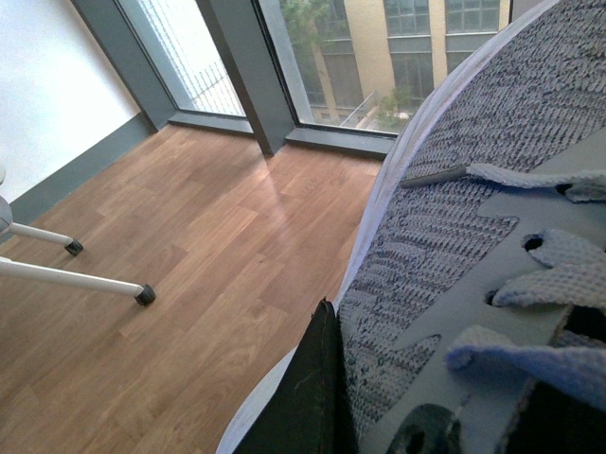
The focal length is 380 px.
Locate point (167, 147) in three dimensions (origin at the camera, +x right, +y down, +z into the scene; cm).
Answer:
(-67.4, -42.4, 187.3)

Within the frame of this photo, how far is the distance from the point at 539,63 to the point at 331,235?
94.4cm

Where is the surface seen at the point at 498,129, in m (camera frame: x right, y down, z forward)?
(0.049, -0.026, 0.093)

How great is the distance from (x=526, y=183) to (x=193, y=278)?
107.5 centimetres

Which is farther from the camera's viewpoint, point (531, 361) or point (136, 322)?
point (136, 322)

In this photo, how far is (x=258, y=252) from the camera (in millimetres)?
1079

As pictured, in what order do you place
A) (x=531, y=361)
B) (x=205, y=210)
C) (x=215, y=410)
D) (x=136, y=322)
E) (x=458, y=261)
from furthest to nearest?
1. (x=205, y=210)
2. (x=136, y=322)
3. (x=215, y=410)
4. (x=458, y=261)
5. (x=531, y=361)

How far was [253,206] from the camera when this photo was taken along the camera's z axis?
126.0cm

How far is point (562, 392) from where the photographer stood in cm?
5.3

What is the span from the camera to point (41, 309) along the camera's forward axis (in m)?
1.19

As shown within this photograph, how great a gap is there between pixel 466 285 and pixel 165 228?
1.35 meters

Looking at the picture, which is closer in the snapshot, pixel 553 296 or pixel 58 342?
pixel 553 296

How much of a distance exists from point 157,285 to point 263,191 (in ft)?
1.52

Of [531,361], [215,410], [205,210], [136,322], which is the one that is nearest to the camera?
[531,361]

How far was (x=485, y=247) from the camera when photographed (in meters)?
0.07

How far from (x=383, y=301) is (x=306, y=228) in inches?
39.90

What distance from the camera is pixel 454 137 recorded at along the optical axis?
0.10 meters

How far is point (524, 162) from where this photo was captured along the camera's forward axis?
0.271ft

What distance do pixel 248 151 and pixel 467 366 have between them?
5.167 feet

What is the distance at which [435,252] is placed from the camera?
0.08 meters

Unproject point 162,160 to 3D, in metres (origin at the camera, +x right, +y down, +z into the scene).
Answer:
(-0.658, -0.337, 1.766)

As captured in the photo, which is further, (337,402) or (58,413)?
(58,413)

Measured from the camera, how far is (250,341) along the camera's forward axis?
2.834ft
